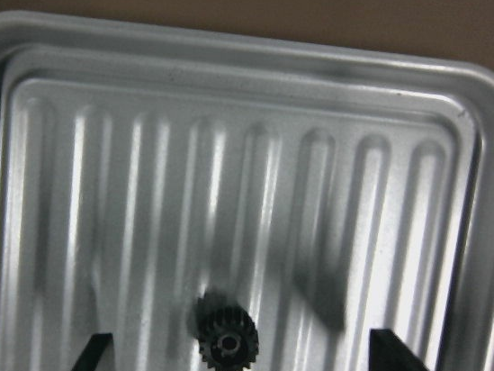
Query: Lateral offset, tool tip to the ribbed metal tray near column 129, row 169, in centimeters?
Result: 4.1 centimeters to the left
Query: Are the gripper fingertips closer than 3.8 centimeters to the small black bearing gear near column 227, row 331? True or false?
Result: true
